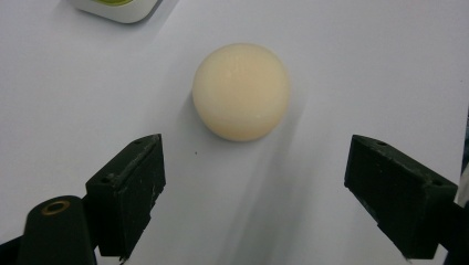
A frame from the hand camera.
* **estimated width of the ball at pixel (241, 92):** 6.4 centimetres
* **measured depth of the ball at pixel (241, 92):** 14.8 centimetres
